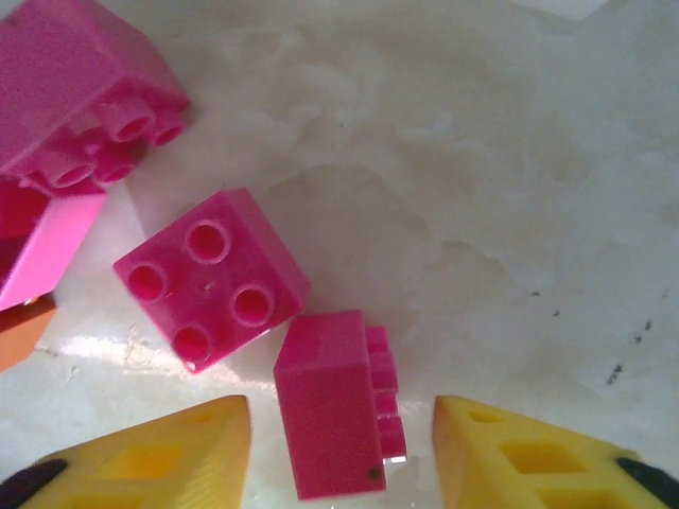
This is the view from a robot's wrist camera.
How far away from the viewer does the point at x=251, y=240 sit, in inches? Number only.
3.5

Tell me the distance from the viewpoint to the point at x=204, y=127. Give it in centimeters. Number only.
10.4

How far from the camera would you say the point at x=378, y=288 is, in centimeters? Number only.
11.2

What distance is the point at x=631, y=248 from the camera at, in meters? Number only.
0.108

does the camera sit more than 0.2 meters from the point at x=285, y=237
No.

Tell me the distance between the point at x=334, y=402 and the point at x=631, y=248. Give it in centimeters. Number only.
8.7

